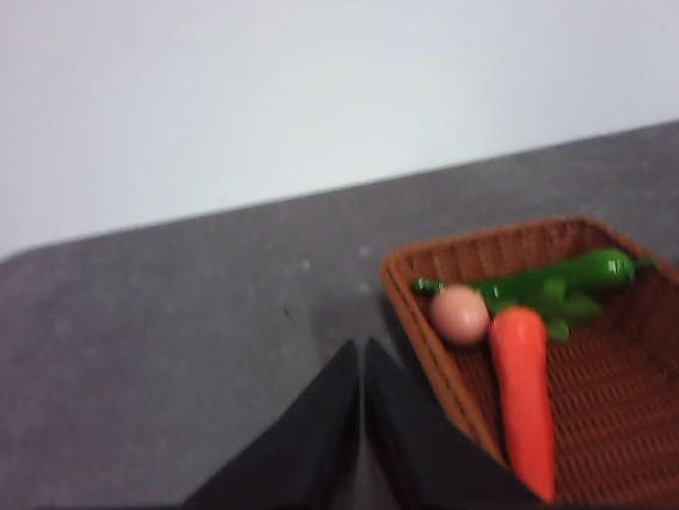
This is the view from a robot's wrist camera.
<question>how wide would u say the peach-pink fruit is
Report lengths in inches. Use a full sentence.</question>
<answer>To grasp the peach-pink fruit, the gripper must open about 1.7 in.</answer>
<question>quick check: the peach-pink fruit or the orange carrot closer to cam? Use a full sentence.</question>
<answer>Between the peach-pink fruit and the orange carrot, the lens is nearest to the orange carrot.</answer>
